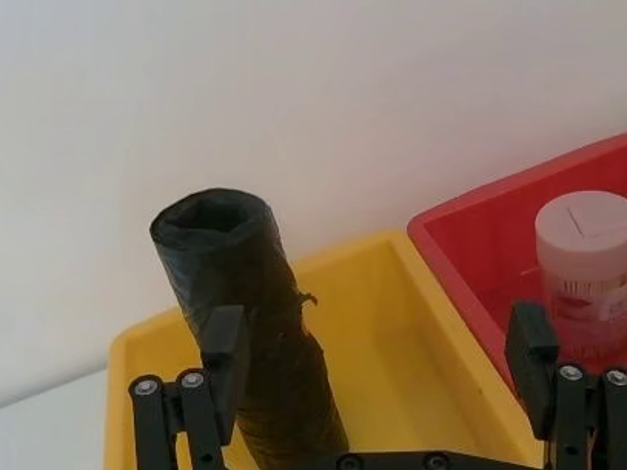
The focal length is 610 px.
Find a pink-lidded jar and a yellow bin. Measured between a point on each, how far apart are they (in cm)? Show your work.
Pink-lidded jar: at (587, 231), depth ≈ 30.1 cm
Yellow bin: at (416, 387), depth ≈ 35.9 cm
Offset across the image ≈ 11.9 cm
Depth offset = 35.9 − 30.1 = 5.8 cm
Distance = √(offset across the image² + depth offset²) = √(11.9² + 5.8²) = 13.2 cm
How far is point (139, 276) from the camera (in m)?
0.406
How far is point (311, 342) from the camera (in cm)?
27.4
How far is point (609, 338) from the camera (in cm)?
33.0
